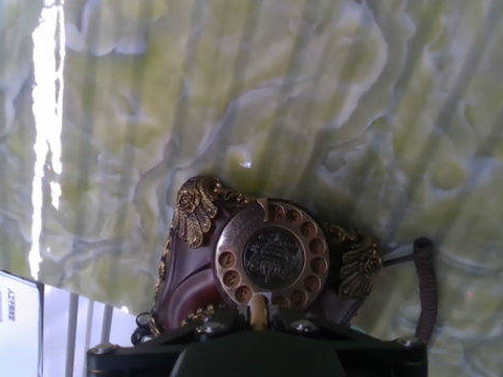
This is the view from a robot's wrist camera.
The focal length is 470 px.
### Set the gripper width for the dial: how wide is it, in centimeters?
8.1

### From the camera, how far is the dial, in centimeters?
33.9

